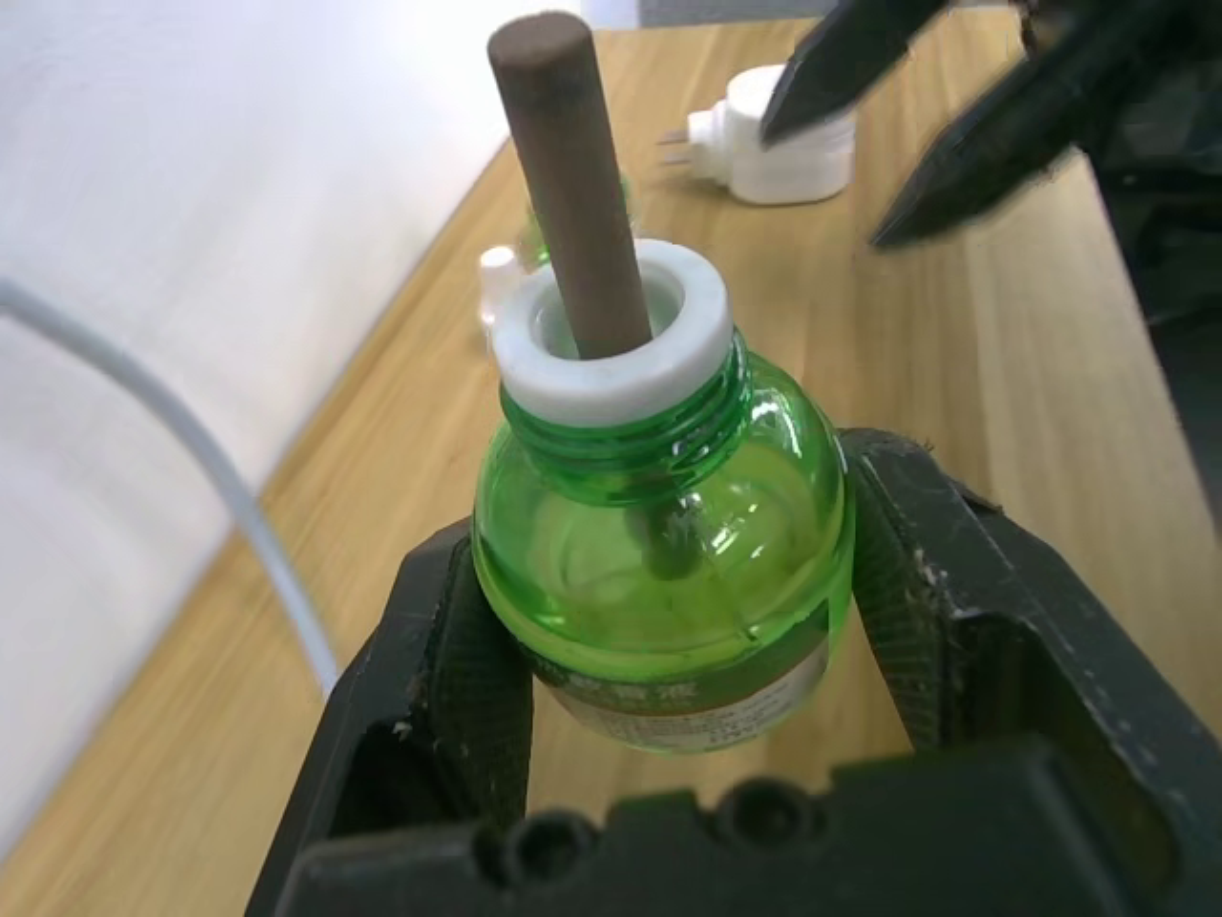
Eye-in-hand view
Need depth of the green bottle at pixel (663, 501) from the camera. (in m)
0.073

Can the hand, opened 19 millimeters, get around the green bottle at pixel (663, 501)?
No

